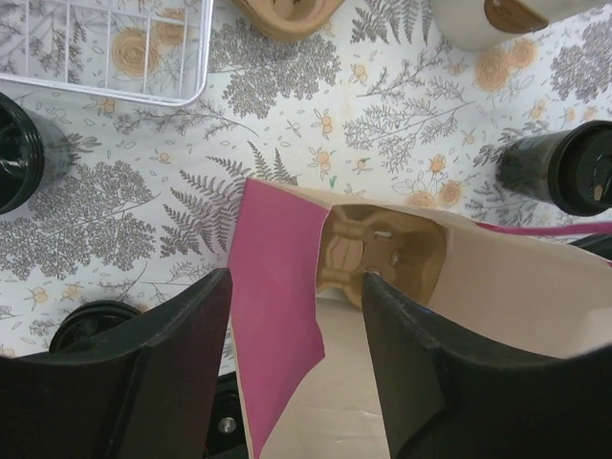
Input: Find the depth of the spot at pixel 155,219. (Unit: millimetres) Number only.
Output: 368
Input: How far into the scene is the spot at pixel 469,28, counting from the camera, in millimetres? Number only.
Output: 356
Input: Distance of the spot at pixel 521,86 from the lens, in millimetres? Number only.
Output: 420
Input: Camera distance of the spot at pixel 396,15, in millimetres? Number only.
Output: 375
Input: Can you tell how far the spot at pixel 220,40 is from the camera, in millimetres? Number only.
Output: 346
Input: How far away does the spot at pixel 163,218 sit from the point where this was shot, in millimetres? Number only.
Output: 369
